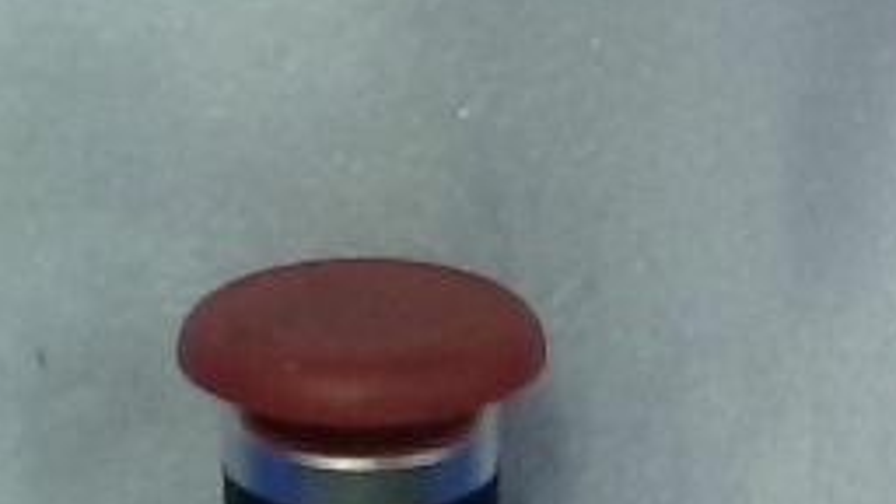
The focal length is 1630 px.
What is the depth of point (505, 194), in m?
0.206
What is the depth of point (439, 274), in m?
0.190
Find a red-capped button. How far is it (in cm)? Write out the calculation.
Location: (351, 351)
Endpoints: (180, 357), (544, 357)
Apparent size = 544 - 180 = 364 px
Actual size ~ 3.9 cm
Depth = focal length * actual size / apparent size = 1630 * 3.9 / 364 = 17.5 cm
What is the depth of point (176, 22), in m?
0.202
